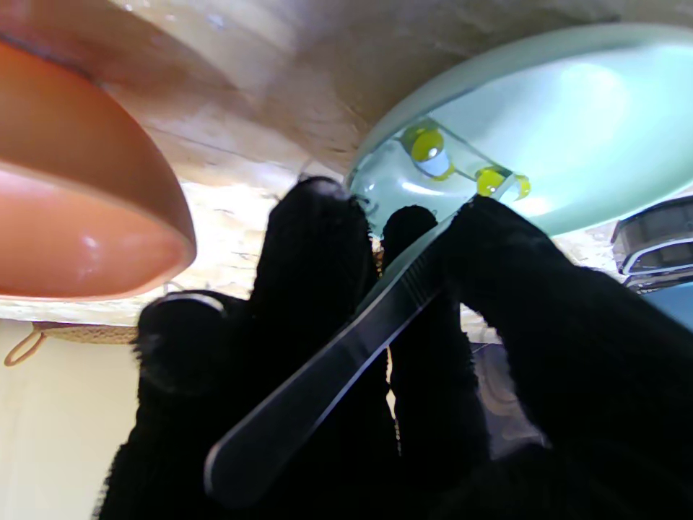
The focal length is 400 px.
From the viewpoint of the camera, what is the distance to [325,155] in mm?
127

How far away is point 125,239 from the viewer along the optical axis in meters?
0.116

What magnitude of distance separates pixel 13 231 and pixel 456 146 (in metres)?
0.133

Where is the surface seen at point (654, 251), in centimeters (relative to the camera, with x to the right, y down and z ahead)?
(16.2, -0.4, 19.8)

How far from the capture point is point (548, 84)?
0.092 meters

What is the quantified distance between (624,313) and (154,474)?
0.258 feet

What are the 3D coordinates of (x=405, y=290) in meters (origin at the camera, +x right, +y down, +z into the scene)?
(0.013, 0.007, 0.088)

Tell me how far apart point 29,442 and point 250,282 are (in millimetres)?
241

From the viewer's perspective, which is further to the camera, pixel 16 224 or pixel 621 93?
pixel 16 224

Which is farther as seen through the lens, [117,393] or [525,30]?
[117,393]

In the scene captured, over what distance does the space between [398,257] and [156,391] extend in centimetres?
5.7

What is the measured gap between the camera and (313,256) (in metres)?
0.083

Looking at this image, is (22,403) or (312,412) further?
(22,403)

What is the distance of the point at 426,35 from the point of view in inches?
3.28

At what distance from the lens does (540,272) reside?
0.228 ft

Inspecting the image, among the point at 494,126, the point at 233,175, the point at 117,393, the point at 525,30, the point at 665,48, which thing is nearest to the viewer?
the point at 665,48

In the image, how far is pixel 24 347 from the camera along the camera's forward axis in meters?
0.355

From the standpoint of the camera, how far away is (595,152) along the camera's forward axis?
115mm

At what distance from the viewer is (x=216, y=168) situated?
132 mm

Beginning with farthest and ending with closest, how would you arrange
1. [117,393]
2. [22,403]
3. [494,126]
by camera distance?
[117,393] > [22,403] > [494,126]

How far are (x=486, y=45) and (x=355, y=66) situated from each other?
3.0 cm

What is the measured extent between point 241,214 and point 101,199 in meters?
0.103

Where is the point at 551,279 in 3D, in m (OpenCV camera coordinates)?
(0.036, 0.003, 0.068)
